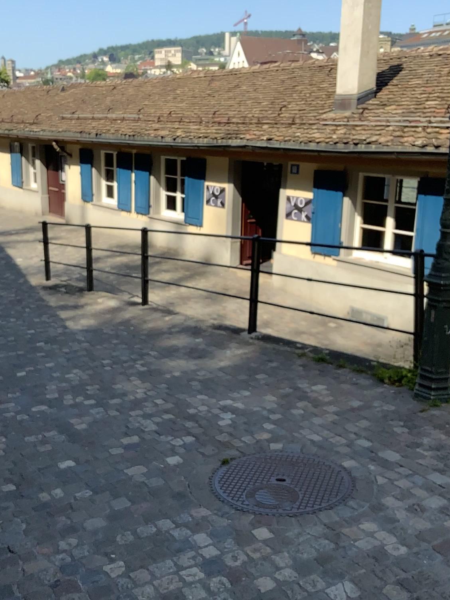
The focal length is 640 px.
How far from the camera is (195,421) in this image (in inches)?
166

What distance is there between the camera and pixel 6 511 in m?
3.10

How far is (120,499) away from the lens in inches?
125

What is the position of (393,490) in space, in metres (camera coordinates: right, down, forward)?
(0.82, 0.93, 3.17)

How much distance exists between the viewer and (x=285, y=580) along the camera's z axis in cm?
250

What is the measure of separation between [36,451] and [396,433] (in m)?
2.13

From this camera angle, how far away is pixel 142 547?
2746mm

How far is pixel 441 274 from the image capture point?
4316 millimetres

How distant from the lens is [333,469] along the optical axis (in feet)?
11.2

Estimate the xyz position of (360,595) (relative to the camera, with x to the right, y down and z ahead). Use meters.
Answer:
(0.50, 1.08, 2.39)

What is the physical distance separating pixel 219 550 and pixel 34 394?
8.31 feet

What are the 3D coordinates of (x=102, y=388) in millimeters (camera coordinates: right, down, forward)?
(-935, 679, 4930)

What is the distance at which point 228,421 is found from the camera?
4.21 m

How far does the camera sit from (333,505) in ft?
9.98
